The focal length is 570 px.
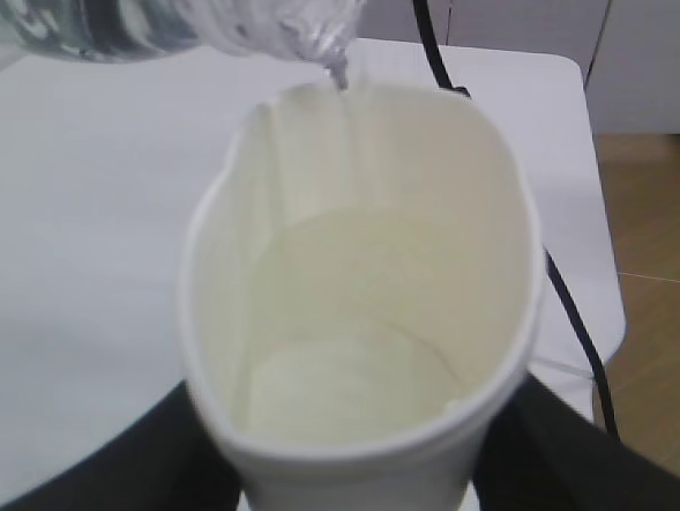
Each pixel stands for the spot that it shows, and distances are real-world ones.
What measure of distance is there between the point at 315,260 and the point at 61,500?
9.0 centimetres

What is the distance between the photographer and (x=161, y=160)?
474 millimetres

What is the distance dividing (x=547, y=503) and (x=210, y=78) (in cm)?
58.2

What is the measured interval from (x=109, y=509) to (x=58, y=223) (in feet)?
1.298

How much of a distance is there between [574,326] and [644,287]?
3.540 feet

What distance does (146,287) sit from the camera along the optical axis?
0.364 m

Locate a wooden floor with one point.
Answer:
[660,320]

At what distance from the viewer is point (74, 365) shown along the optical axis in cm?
32.0

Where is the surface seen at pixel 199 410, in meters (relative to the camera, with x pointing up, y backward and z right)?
(-0.024, -0.089, -0.022)

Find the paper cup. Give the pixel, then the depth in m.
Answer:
(360,308), 0.156 m

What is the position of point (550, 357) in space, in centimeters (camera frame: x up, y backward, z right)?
(-5.6, -31.5, 11.5)

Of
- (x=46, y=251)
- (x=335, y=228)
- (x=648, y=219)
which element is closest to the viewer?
(x=335, y=228)

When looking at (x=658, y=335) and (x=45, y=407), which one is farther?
(x=658, y=335)

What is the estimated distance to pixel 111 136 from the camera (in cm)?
50.5

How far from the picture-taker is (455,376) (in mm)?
151

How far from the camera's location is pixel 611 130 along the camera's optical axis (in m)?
1.615

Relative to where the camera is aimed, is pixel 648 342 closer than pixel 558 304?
No

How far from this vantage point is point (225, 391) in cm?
9.9

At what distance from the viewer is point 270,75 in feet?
1.943
